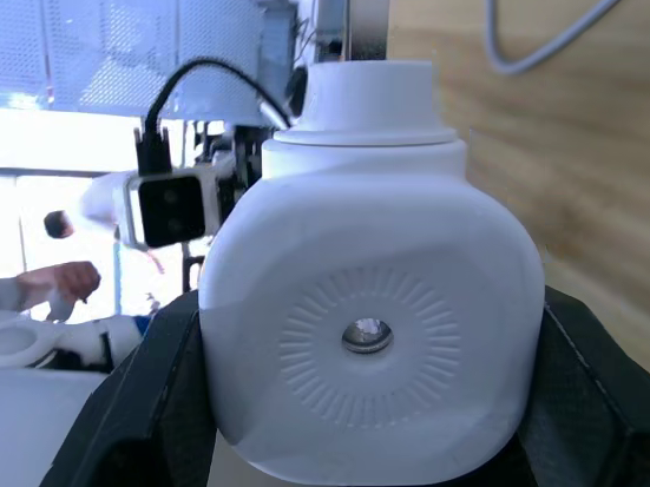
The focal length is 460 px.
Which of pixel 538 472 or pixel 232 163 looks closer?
pixel 538 472

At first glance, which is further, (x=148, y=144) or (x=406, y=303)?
(x=148, y=144)

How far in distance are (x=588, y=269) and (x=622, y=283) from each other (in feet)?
0.080

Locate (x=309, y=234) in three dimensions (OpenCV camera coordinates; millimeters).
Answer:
(-2, -1, 70)

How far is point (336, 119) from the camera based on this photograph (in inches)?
2.95

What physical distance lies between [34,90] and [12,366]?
53.71 inches

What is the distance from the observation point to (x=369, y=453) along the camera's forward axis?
3.30 inches

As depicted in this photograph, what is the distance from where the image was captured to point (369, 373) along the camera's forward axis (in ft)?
0.262

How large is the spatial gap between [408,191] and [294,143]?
0.021m

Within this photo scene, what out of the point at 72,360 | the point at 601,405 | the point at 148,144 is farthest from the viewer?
the point at 72,360

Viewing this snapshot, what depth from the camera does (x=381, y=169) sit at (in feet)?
0.238

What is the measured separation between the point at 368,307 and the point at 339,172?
0.022m

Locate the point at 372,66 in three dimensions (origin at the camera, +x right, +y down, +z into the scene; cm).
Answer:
(0.7, -2.8, 7.2)

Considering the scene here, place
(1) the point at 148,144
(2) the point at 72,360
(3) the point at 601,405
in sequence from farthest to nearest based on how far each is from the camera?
(2) the point at 72,360 > (1) the point at 148,144 > (3) the point at 601,405

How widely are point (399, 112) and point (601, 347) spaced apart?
0.047 m

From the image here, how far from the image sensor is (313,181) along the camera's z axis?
7.2 centimetres

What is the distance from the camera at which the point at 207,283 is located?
0.242 feet

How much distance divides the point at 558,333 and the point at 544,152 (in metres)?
0.303

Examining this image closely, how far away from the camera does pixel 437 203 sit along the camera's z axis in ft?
0.228

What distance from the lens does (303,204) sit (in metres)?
0.070

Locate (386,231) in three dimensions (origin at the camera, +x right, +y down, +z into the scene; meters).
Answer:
(0.009, -0.002, 0.070)

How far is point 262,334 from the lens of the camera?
0.075 meters

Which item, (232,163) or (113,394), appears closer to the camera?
(113,394)
